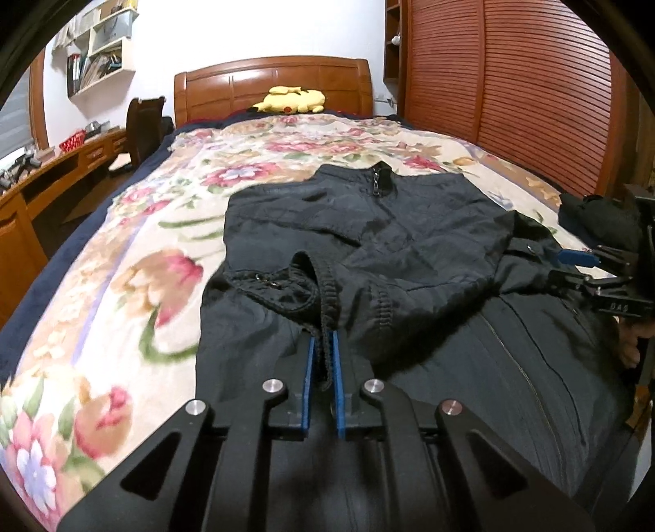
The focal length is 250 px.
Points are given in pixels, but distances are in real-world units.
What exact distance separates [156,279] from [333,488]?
1.025 ft

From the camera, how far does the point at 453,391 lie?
15.6 cm

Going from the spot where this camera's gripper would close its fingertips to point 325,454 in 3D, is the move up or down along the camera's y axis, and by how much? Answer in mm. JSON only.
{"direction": "down", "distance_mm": 83}

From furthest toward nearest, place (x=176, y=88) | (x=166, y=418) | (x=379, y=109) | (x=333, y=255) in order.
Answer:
(x=379, y=109)
(x=176, y=88)
(x=333, y=255)
(x=166, y=418)

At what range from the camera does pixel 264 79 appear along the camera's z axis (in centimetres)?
135.0

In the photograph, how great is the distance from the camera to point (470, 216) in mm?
325

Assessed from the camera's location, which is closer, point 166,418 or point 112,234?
point 166,418

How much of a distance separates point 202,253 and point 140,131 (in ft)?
3.553

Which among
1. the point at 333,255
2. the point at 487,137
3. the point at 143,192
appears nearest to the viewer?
the point at 333,255

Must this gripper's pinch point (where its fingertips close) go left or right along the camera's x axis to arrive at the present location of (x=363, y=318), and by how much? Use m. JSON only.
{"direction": "right", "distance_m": 0.022}

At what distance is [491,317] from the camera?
0.209m

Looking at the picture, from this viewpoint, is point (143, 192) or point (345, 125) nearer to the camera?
point (143, 192)

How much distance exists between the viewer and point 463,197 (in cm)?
43.0

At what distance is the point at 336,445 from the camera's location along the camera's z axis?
13.6 centimetres

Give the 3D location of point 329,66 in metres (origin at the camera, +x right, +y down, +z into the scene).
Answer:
(0.031, -1.534, 1.417)

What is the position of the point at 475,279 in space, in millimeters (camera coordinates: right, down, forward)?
(153, 8, 223)

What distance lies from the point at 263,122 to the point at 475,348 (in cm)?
151.4

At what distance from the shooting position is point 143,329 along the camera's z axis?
0.221 meters

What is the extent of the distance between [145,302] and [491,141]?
131.8 centimetres

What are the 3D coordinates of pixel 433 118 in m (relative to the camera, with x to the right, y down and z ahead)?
(0.646, -0.917, 1.205)

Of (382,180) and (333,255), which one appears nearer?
(333,255)

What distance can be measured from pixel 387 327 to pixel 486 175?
0.731m

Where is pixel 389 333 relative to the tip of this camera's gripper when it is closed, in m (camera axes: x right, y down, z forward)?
(0.040, 0.003, 0.018)

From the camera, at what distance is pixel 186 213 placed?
0.429 metres

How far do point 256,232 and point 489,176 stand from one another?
2.310 feet

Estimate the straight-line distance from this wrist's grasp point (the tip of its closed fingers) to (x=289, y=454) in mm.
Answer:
89

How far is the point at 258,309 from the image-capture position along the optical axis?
237 millimetres
